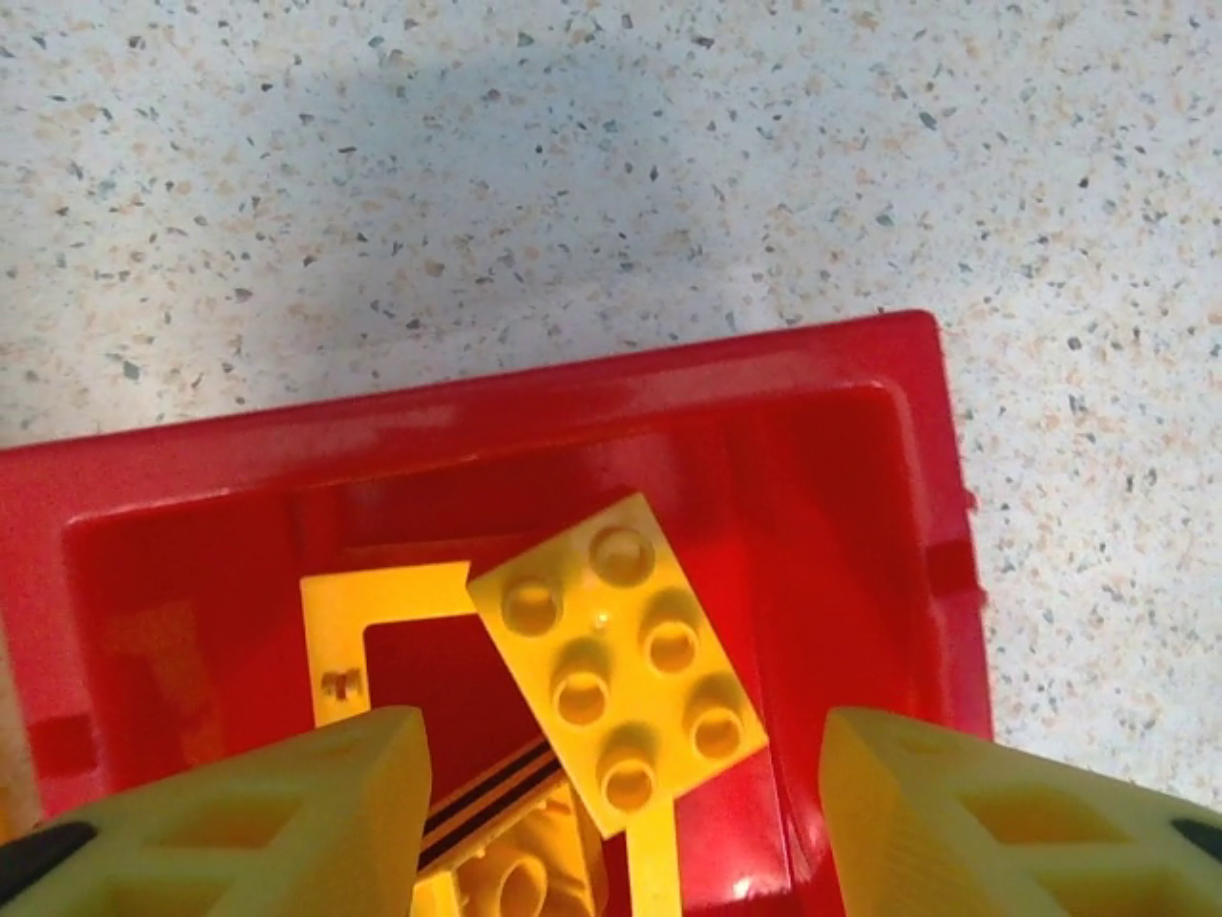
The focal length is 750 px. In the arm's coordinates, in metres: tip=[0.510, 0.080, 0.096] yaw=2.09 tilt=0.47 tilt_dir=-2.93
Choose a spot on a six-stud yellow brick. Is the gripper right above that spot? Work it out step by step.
Six-stud yellow brick: at (621, 660)
Going straight down, the gripper lands at: (599, 684)
Error right in the image ≈ 0.003 m
Error up in the image ≈ 0.003 m
Image right, in the arm's axes = (cos(yaw), sin(yaw)) = (cos(2.09), sin(2.09)) = (-0.496, 0.868)
Image up, in the arm's axes = (-sin(yaw), cos(yaw)) = (-0.868, -0.496)
Move = error right * image right + error up * image up = 0.003 * (-0.496, 0.868) + 0.003 * (-0.868, -0.496) = (-0.004, 0.001) m
Goal = tip + move = (0.510, 0.080) + (-0.004, 0.001) = (0.506, 0.081) m
Distance to move = sqrt((-0.004)^2 + 0.001^2) = 0.004 m
Lined up (within 0.02 m)? 0.004 < 0.02, so yes
